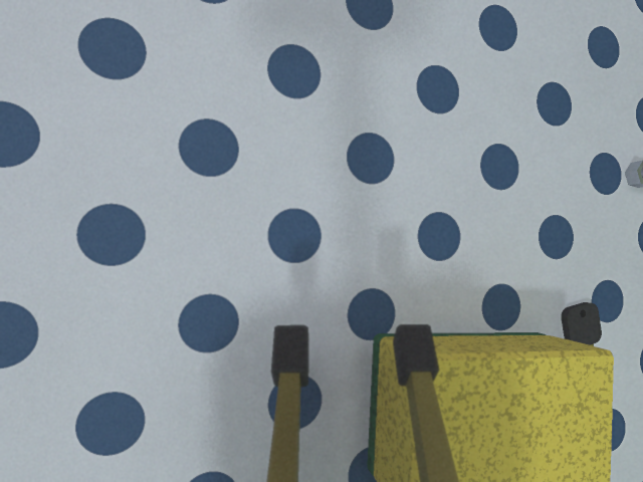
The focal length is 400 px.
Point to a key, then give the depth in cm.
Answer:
(582, 323), 20.9 cm

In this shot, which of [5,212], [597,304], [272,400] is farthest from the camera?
[597,304]

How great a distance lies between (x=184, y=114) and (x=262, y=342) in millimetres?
96

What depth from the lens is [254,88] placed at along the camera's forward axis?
166 mm

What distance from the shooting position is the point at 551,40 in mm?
211

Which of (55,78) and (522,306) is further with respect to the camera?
(522,306)

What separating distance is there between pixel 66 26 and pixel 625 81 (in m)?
0.273

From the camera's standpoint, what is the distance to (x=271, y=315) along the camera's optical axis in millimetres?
166

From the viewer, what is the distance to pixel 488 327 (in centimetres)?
19.7

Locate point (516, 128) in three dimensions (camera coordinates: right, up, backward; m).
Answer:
(0.098, 0.057, -0.203)

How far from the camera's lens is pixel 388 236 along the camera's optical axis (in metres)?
0.182

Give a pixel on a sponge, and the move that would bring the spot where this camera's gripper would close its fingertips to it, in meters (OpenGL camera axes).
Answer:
[500,409], offset (0.057, -0.033, -0.024)

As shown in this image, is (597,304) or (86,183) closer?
(86,183)

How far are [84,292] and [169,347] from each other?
36 mm

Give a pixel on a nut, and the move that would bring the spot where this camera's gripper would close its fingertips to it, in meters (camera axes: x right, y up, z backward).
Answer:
(635, 174), offset (0.160, 0.065, -0.092)

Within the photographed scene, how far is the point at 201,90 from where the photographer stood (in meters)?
0.160

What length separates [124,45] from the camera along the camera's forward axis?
15.2 centimetres

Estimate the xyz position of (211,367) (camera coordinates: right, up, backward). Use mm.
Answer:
(-43, -49, -159)

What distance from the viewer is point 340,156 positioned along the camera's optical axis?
17.6cm

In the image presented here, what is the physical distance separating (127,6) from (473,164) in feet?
0.529
